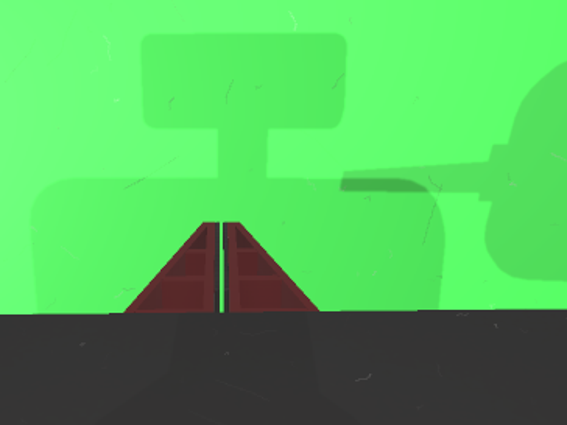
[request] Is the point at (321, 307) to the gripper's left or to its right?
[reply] right
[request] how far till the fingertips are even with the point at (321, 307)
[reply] around 2.9 cm
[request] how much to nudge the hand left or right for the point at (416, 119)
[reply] right by 5.9 cm
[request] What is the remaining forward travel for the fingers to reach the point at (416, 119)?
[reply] around 3.5 cm
